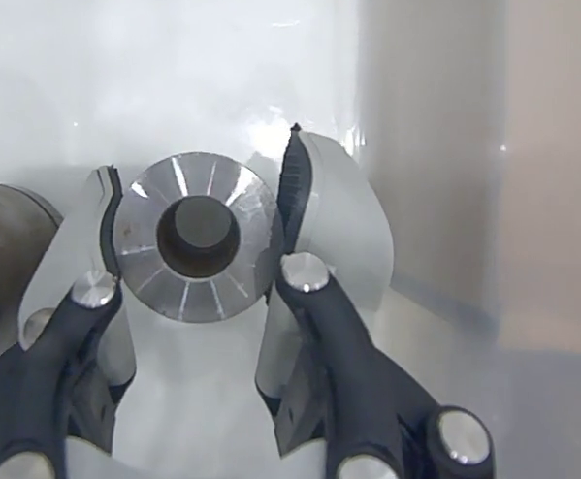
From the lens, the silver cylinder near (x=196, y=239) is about 11 centimetres away.
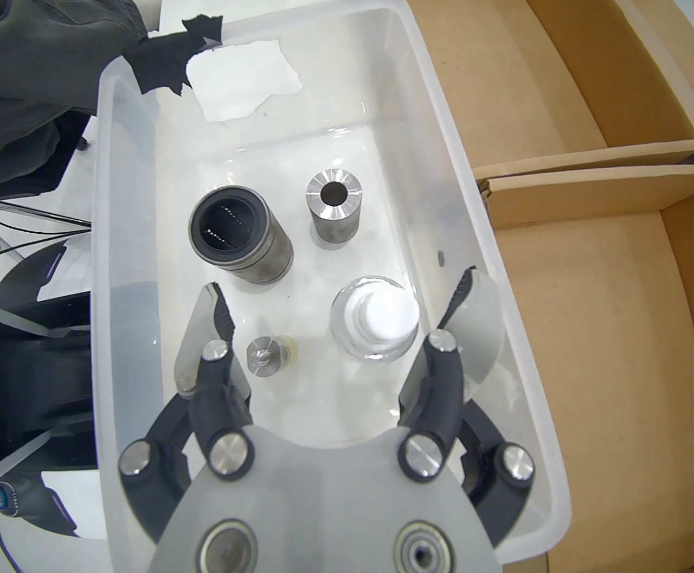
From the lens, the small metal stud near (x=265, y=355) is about 16 centimetres away.
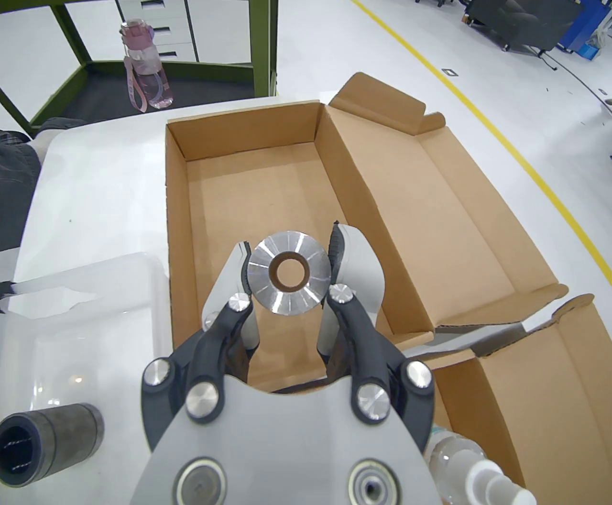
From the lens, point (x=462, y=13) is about 254 centimetres away.
